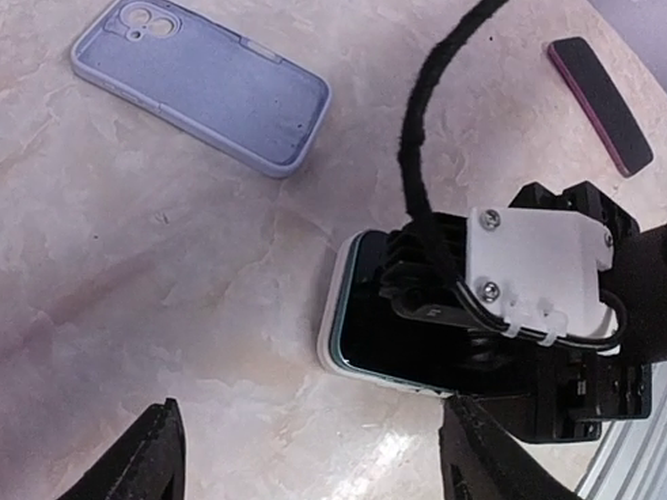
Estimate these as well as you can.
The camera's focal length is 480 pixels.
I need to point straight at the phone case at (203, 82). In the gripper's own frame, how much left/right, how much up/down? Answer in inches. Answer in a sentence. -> To center the phone case at (203, 82) on the tool axis, the gripper moves 2.4 inches left and 0.9 inches up.
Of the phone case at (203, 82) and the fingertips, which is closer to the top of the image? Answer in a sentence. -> The phone case at (203, 82) is closer to the top edge than the fingertips.
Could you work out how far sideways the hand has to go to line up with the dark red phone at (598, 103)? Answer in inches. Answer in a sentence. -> With respect to the gripper tips, the lateral displacement of the dark red phone at (598, 103) is 10.7 inches right.
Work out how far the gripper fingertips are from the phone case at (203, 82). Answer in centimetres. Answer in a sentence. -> The distance from the fingertips to the phone case at (203, 82) is 22.3 centimetres.
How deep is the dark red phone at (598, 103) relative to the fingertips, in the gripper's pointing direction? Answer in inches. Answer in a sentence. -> The dark red phone at (598, 103) lies ahead of the gripper tips, along the gripper axis, by 12.4 inches.
